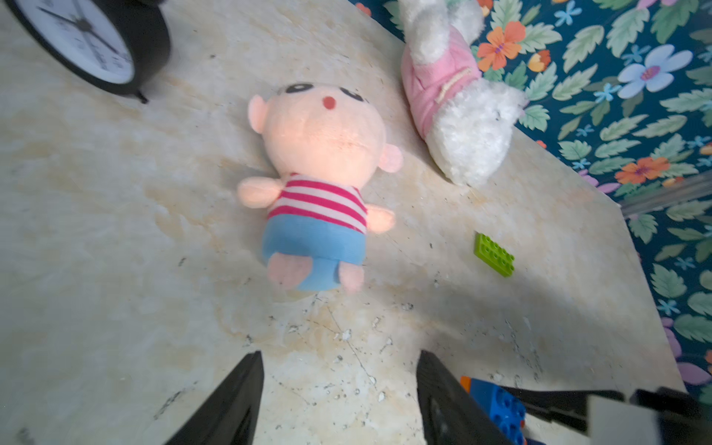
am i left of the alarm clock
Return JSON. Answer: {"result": false}
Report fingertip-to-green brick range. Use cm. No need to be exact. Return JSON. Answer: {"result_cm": 31}
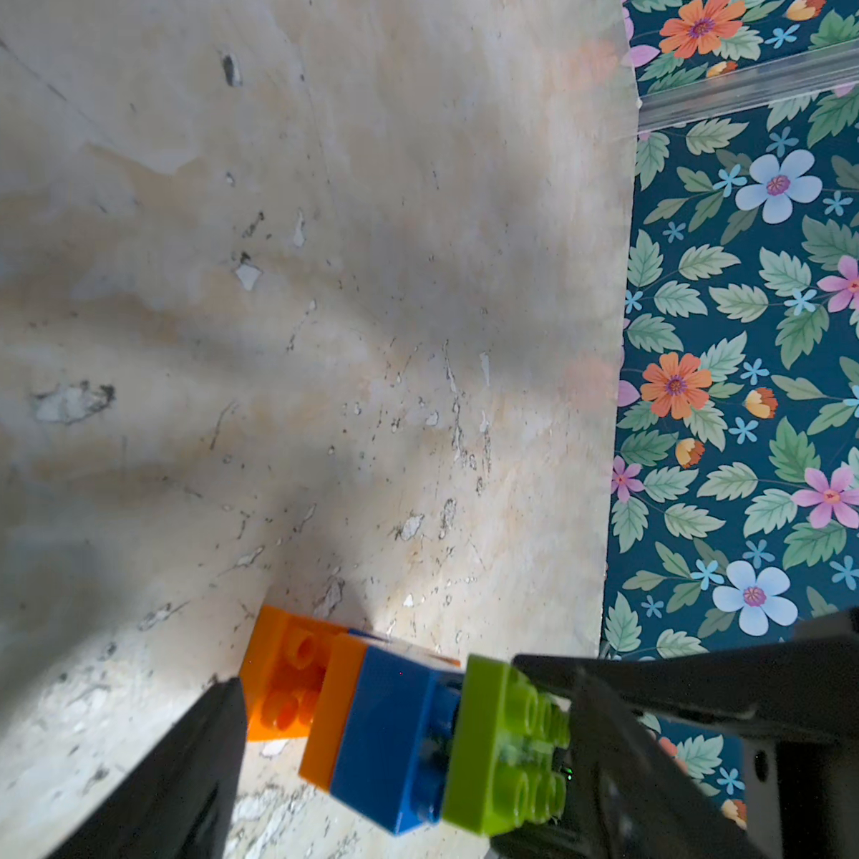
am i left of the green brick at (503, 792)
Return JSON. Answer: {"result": true}
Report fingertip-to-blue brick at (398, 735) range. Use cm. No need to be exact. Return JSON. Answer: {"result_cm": 2}
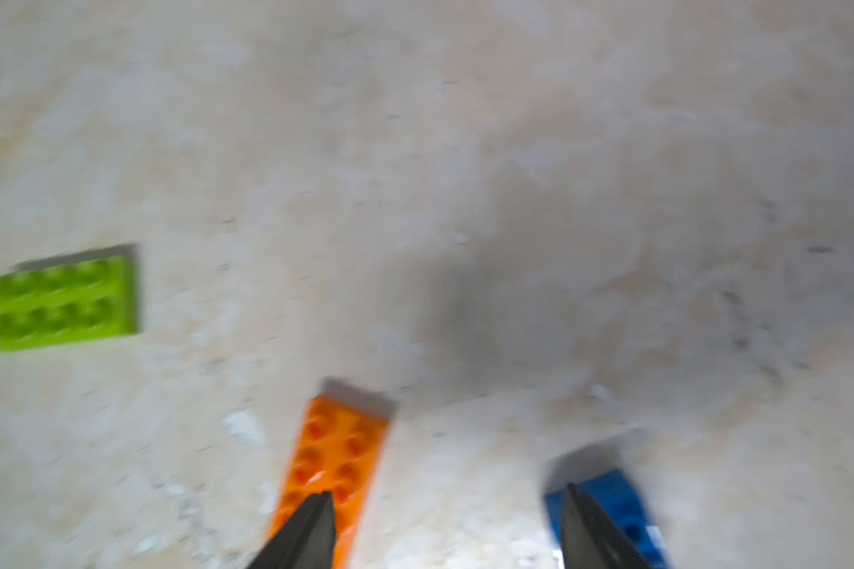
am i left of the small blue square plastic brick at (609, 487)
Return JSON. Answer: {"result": true}
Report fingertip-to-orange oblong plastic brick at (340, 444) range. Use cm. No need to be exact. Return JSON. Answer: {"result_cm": 6}
